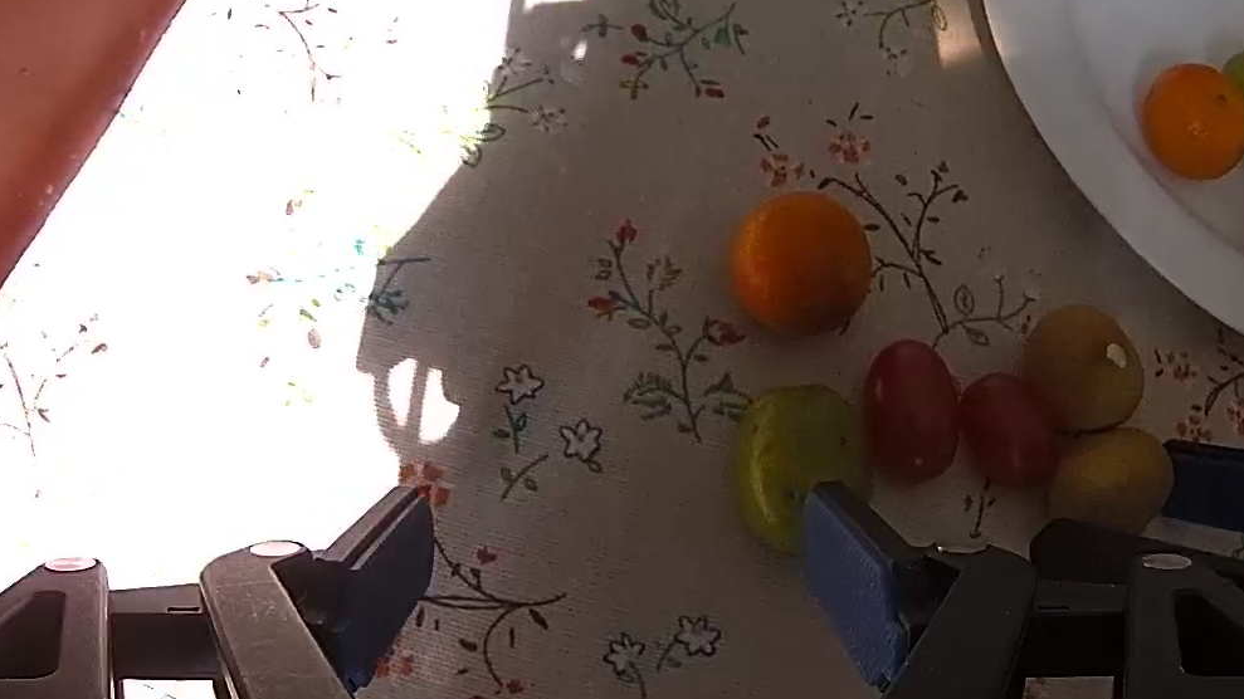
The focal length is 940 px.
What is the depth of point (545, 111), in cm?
23.6
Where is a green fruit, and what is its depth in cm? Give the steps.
Location: (796, 440)
Endpoints: (734, 479), (863, 457)
Span in pixels = √((863 - 734)² + (479 - 457)²) = 131 px
True span ≈ 2.7 cm
Depth = focal length × true span / span in pixels = 940 × 2.7 / 131 = 19.4 cm
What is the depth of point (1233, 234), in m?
0.22
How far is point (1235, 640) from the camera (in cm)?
7.1
